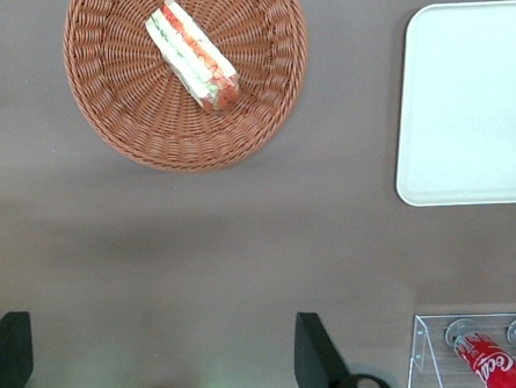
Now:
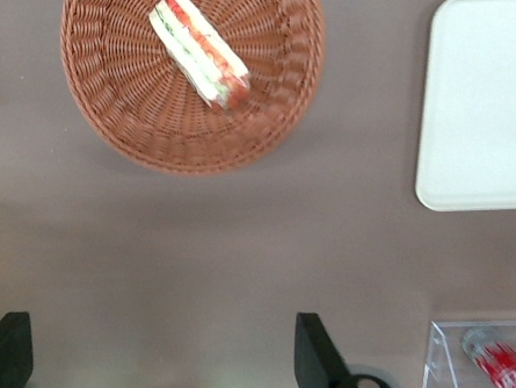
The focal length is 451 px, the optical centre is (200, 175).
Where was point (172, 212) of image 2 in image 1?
[166, 209]
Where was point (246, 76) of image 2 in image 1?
[234, 76]
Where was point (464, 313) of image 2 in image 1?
[445, 305]
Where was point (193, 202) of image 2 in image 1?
[186, 200]
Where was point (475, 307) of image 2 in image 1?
[456, 300]
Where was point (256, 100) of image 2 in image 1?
[245, 102]
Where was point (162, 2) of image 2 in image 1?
[158, 11]
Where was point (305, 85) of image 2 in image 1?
[290, 87]
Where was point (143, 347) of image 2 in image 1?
[138, 342]
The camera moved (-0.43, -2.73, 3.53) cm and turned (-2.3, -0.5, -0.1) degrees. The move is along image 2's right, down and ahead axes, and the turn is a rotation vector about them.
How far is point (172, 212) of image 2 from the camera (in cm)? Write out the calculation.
Same point in image 1: (166, 209)
Lens distortion: small
With the camera's turn undone = (166, 209) rotated by (2.3, 0.5, 0.1) degrees = (170, 191)
Parallax in y = 191 - 212 = -21 px
Pixels from centre = 191 - 175 = 16 px
Depth = (focal length · move down - pixels from centre · move ahead) / parallax = (451 · (-2.73) - 16 · 3.53) / (-21) = (-1231.23 - 56.48) / (-21) = -1287.71 / (-21) = 61.3 cm
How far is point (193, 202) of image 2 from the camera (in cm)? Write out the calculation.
Same point in image 1: (186, 200)
Lens distortion: small
With the camera's turn undone = (186, 200) rotated by (2.3, 0.5, 0.1) degrees = (190, 182)
Parallax in y = 182 - 202 = -20 px
Pixels from centre = 182 - 175 = 7 px
Depth = (focal length · move down - pixels from centre · move ahead) / parallax = (451 · (-2.73) - 7 · 3.53) / (-20) = (-1231.23 - 24.71) / (-20) = -1255.94 / (-20) = 62.8 cm
